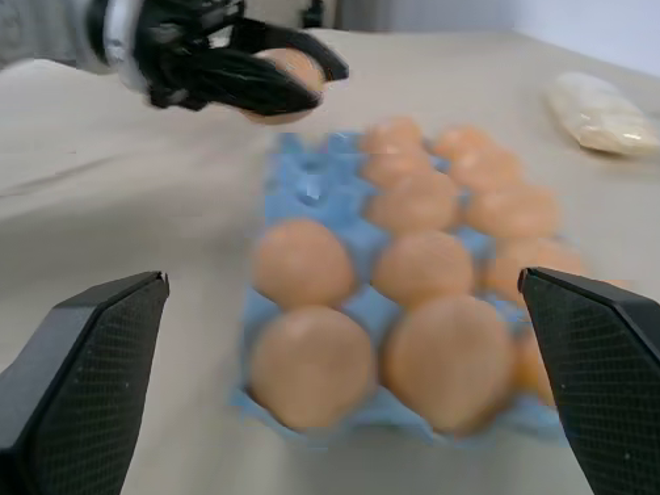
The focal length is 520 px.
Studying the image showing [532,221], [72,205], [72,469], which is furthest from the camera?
[72,205]

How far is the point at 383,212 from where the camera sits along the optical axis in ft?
0.829

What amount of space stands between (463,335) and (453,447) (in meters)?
0.041

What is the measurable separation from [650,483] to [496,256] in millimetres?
169

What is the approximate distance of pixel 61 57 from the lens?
29.5 cm

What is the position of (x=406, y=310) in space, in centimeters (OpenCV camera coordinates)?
(3.0, 2.4, 20.3)

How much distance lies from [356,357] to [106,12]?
0.781ft

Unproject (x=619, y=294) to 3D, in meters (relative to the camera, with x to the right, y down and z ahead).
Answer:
(0.045, 0.007, 0.081)

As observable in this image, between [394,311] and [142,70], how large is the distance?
191mm

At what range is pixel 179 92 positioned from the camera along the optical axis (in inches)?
11.16

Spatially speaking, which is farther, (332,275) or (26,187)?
(26,187)

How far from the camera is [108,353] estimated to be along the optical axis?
0.241ft

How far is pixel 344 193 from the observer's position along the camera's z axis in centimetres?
27.4

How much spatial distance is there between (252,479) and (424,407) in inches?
2.43

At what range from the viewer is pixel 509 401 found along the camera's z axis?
173 mm

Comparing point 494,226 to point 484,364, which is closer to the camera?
point 484,364

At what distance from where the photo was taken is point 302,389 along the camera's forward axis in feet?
0.542

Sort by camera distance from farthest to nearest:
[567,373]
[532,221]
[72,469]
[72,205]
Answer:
[72,205] > [532,221] > [567,373] > [72,469]

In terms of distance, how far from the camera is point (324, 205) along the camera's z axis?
0.918ft

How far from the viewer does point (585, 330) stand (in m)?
0.081

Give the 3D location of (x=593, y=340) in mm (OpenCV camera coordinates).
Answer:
(40, 14, 79)

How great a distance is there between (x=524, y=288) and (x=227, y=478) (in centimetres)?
11.8

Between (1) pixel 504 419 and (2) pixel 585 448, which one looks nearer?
(2) pixel 585 448
